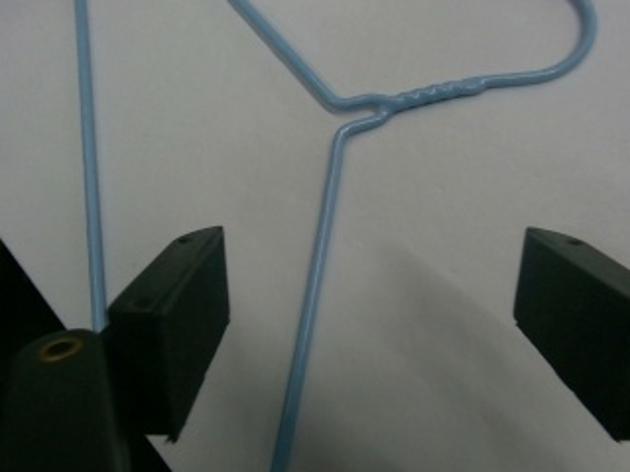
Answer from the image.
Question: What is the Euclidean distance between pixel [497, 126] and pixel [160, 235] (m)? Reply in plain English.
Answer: 0.126 m

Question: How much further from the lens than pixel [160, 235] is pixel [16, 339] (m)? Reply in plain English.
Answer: It's 0.042 m farther away.

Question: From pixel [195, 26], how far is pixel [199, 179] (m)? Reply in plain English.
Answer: It's about 0.070 m.

